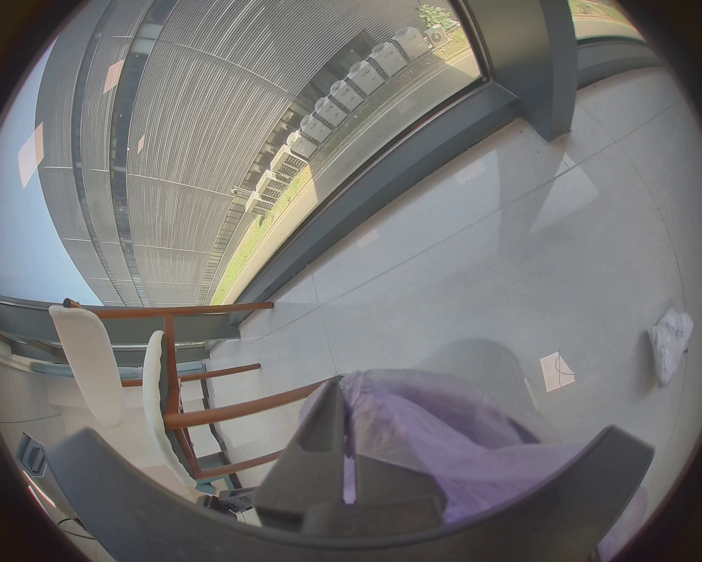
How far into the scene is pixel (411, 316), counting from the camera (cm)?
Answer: ~34.2 cm
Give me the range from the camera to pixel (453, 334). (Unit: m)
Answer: ~0.289 m
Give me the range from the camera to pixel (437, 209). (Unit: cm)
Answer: ~31.8 cm
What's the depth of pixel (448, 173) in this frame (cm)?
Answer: ~30.0 cm
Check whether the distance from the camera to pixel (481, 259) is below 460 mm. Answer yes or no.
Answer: yes
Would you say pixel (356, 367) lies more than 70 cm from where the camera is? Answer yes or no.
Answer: no
